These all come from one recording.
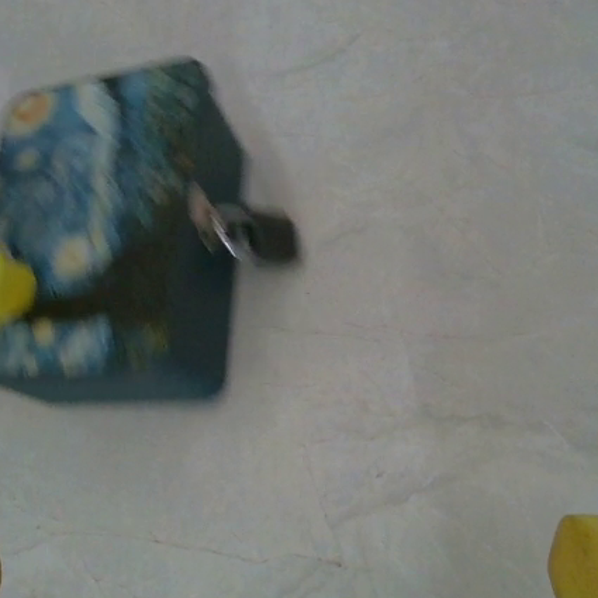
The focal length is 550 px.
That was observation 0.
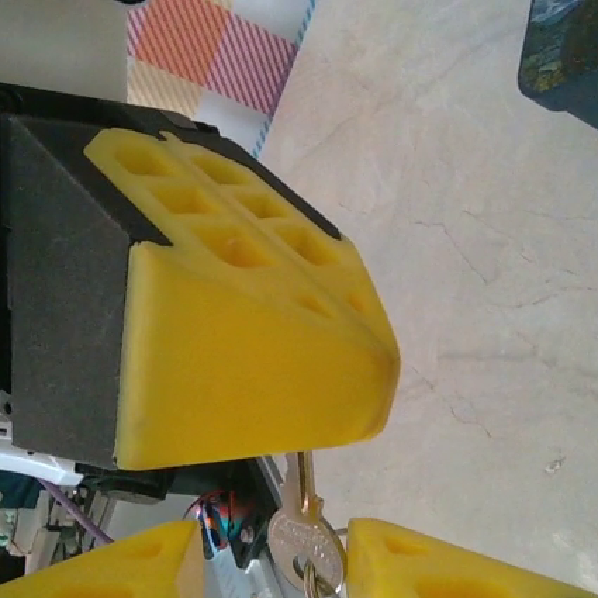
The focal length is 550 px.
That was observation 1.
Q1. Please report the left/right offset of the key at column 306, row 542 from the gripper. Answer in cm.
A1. right 0.6 centimetres

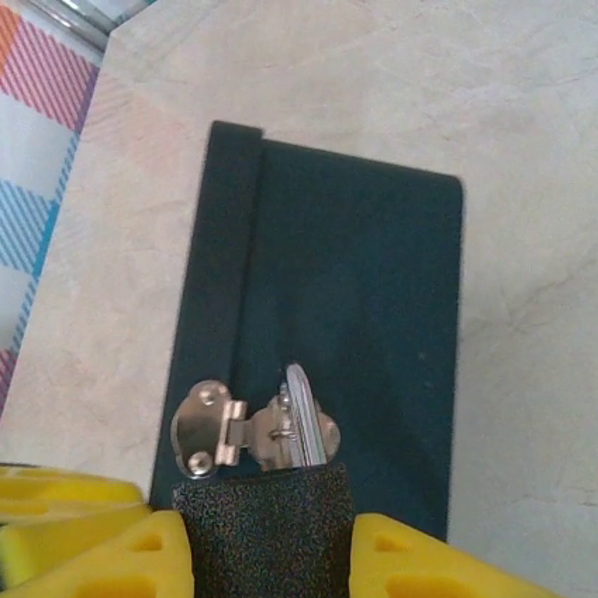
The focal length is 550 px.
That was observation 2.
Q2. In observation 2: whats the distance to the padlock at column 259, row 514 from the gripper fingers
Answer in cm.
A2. about 0.7 centimetres

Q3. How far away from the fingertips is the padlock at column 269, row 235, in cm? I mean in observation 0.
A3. about 22.3 centimetres

